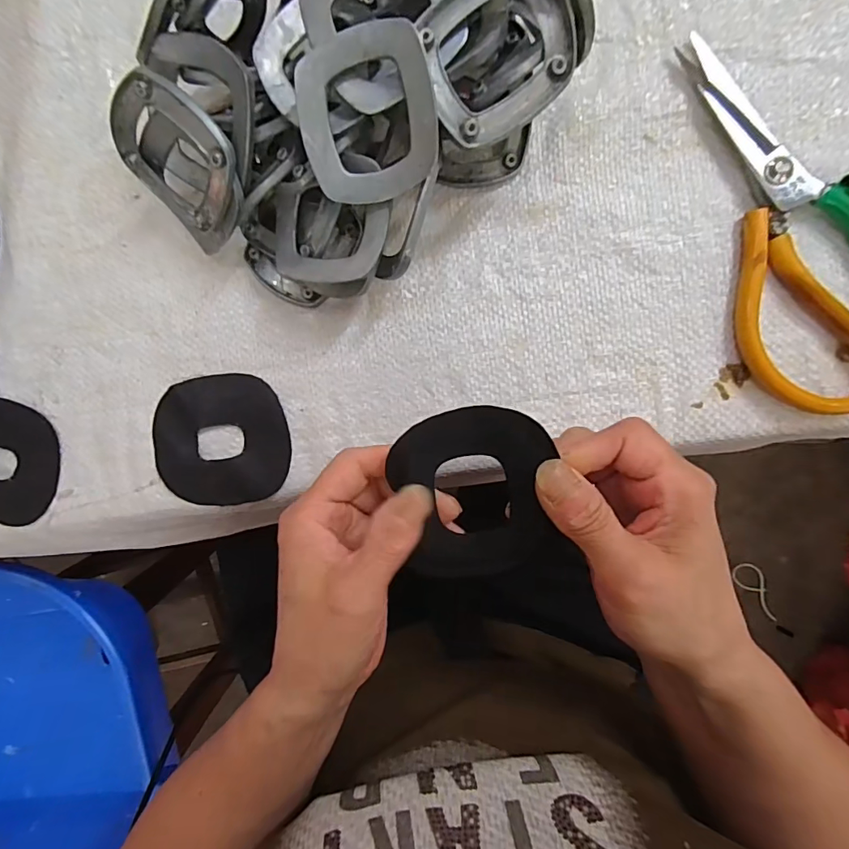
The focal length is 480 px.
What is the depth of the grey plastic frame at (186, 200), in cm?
23.6
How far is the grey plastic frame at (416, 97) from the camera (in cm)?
20.2
